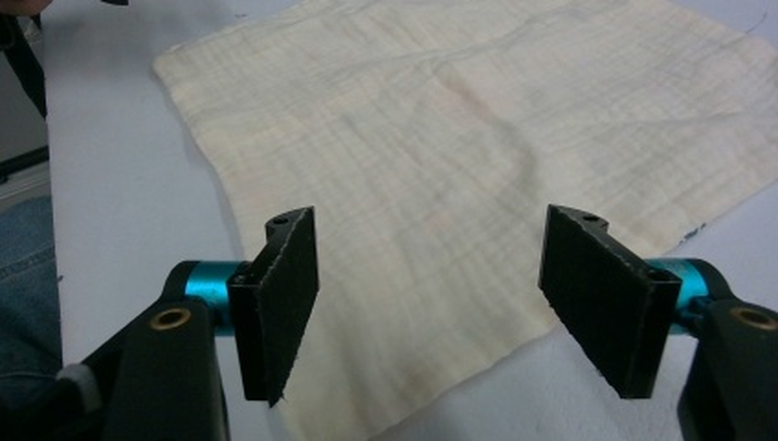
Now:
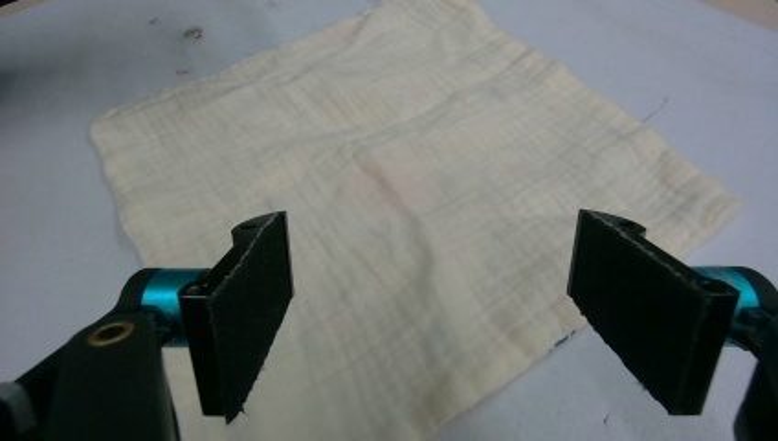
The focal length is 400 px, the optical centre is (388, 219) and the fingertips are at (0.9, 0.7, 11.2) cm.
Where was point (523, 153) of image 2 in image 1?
[615, 66]
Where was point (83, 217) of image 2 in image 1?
[152, 138]
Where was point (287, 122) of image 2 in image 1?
[356, 49]
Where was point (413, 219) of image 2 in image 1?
[506, 126]
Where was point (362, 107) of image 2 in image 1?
[435, 32]
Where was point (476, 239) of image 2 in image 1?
[576, 144]
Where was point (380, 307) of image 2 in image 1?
[481, 207]
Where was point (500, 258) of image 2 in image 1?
[606, 159]
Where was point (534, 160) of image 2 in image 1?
[628, 72]
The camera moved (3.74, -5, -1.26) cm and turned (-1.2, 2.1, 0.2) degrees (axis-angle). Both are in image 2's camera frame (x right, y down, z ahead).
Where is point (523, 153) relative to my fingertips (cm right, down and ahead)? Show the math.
Match in image 1: (615, 66)
Lens distortion: small
Without the rotation = (615, 66) rotated by (1.2, -2.1, -0.2) degrees = (597, 59)
Disparity in y = 59 − 153 = -94 px
Pixels from centre = 59 − 219 = -160 px
Depth = (focal length × move down − pixels from centre × move ahead) / disparity = (400 × (-5) − (-160) × (-1.26)) / (-94) = (-2000 − 201.6) / (-94) = -2201.6 / (-94) = 23.4 cm
Right of the camera = (x − centre x) × depth / focal length = (523 − 388) × 23.4 / 400 = 7.9 cm
Down from the camera = (y − centre y) × depth / focal length = (153 − 219) × 23.4 / 400 = -3.9 cm
Offset = (right, down, depth) − fingertips = (7.9, -3.9, 23.4) − (0.9, 0.7, 11.2) = (7.0, -4.6, 12.2) cm
Between the fingers? no
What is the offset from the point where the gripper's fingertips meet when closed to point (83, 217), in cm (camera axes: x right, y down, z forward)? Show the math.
Match in image 1: (152, 138)
Lens distortion: small
Without the rotation = (152, 138) rotated by (1.2, -2.1, -0.2) degrees = (130, 128)
Disparity in y = 128 − 217 = -89 px
Pixels from centre = 128 − 219 = -91 px
Depth = (focal length × move down − pixels from centre × move ahead) / disparity = (400 × (-5) − (-91) × (-1.26)) / (-89) = (-2000 − 114.66) / (-89) = -2114.66 / (-89) = 23.8 cm
Right of the camera ≈ -18.3 cm
Down from the camera ≈ -0.1 cm
Offset = (right, down, depth) − fingertips = (-18.3, -0.1, 23.8) − (0.9, 0.7, 11.2) = (-19.2, -0.8, 12.6) cm
Between the fingers? no
